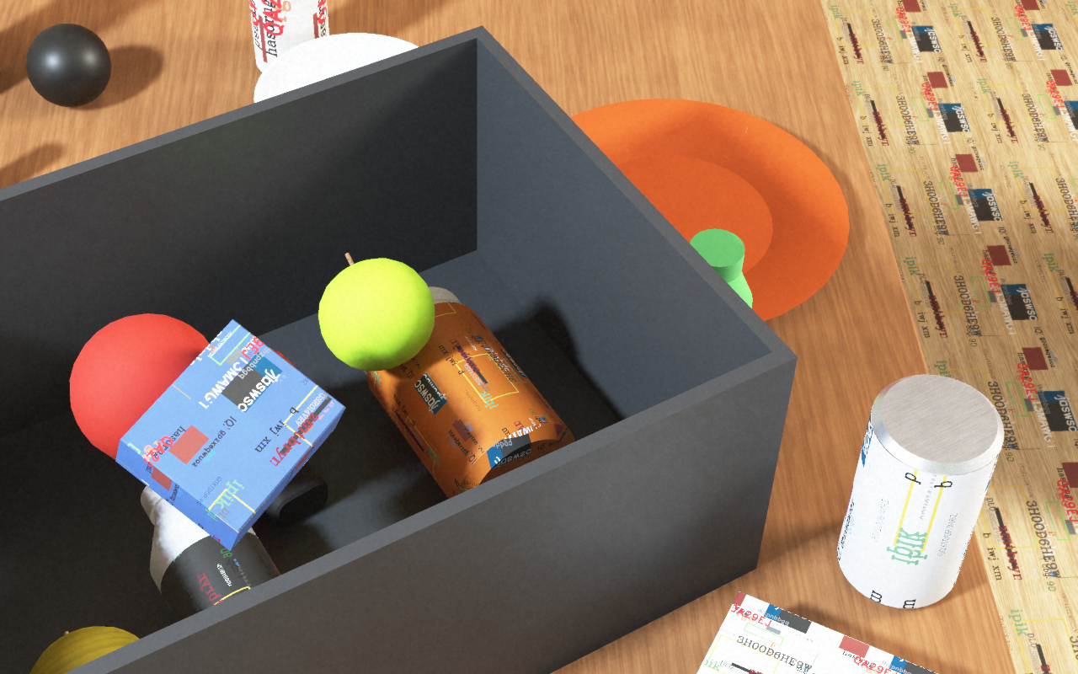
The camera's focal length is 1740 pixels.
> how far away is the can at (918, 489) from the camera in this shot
85.8 cm
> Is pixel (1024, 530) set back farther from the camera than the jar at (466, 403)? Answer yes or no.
yes
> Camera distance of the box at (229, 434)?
80.9 cm
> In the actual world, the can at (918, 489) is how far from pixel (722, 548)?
11.2 cm
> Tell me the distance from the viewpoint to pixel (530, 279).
105.4 cm
